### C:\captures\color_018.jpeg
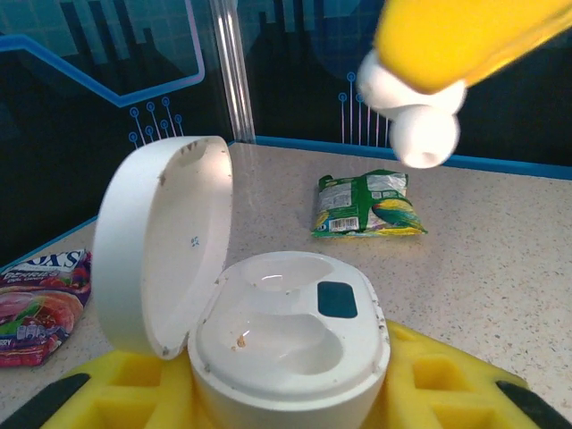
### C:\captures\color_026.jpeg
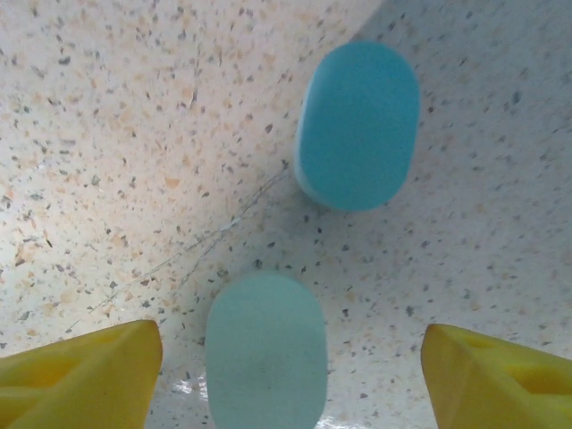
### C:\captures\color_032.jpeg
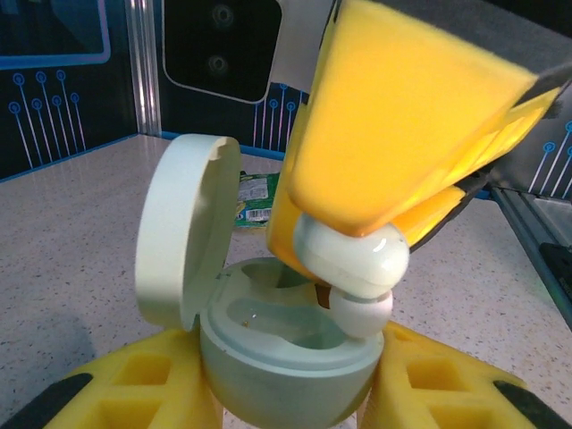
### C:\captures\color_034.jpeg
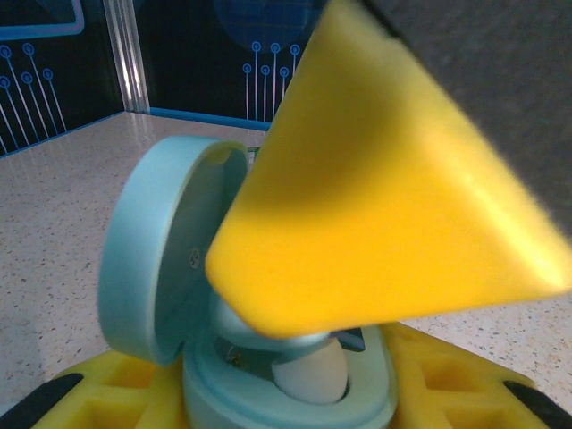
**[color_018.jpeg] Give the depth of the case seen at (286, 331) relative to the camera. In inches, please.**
about 2.5 inches

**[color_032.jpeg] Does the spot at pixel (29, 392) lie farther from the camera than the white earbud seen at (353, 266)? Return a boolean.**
true

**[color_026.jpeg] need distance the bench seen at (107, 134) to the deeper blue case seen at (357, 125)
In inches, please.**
about 3.6 inches

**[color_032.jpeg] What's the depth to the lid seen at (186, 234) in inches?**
about 2.1 inches

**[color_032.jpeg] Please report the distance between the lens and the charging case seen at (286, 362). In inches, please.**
about 2.3 inches

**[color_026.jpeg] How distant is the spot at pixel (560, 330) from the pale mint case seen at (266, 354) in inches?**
about 5.4 inches

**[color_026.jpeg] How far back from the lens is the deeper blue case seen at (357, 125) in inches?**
about 4.6 inches

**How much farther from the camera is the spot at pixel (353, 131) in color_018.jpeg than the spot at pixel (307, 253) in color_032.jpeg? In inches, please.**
25.9 inches

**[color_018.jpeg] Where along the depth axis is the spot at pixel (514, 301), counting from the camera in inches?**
about 12.5 inches

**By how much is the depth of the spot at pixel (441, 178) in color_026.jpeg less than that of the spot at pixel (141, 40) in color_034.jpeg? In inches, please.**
21.2 inches

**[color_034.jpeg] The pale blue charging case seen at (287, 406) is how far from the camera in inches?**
about 2.0 inches

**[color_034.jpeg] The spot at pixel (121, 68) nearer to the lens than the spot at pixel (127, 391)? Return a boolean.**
false

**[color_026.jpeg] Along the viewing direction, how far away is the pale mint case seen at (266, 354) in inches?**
about 4.4 inches

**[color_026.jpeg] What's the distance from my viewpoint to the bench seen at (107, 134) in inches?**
about 5.1 inches

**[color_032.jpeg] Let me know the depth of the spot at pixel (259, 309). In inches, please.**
about 2.8 inches

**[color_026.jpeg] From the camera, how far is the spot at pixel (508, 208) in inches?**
about 6.0 inches

